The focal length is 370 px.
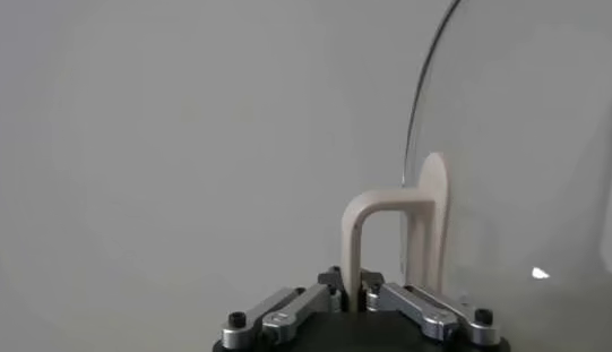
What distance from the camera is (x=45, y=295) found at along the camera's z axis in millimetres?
796

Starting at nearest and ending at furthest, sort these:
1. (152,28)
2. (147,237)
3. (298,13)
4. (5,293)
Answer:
(298,13), (152,28), (147,237), (5,293)

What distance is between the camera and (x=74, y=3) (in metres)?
0.62

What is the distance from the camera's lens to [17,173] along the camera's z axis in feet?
2.41

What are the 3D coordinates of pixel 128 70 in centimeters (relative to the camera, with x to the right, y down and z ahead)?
(-29.1, -17.2, 63.4)

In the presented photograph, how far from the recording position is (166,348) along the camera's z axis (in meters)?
0.76

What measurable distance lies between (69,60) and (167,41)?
18.7cm

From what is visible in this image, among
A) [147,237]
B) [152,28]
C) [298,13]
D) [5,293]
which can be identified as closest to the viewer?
[298,13]

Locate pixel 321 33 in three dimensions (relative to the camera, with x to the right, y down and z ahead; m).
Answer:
(0.024, -0.208, 0.549)

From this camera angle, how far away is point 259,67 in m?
0.58

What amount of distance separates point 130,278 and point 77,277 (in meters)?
0.12

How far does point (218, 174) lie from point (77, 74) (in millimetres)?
294

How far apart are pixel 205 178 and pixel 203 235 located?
109 millimetres

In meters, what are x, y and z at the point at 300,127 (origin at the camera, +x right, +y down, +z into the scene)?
(-0.008, -0.076, 0.593)

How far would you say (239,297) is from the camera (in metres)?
0.70

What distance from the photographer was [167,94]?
630mm

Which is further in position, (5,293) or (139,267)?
(5,293)

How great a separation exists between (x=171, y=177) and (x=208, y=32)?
0.823ft

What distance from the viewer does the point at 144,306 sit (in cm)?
75.1

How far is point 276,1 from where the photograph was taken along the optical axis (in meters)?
0.55

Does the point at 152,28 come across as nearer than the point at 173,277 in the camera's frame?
Yes

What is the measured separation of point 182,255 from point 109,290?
0.20 m

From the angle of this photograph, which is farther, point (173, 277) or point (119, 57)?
point (173, 277)
